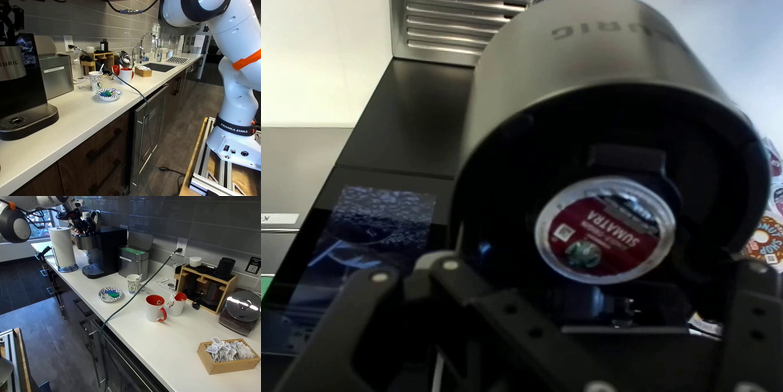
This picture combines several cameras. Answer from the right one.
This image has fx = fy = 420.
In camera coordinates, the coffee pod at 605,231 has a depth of 15.4 cm.
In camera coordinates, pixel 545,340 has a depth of 8.5 cm.
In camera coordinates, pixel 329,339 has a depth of 8.8 cm.
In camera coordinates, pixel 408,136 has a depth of 29.2 cm.
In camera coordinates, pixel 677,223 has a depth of 15.7 cm.
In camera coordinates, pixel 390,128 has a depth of 29.4 cm.
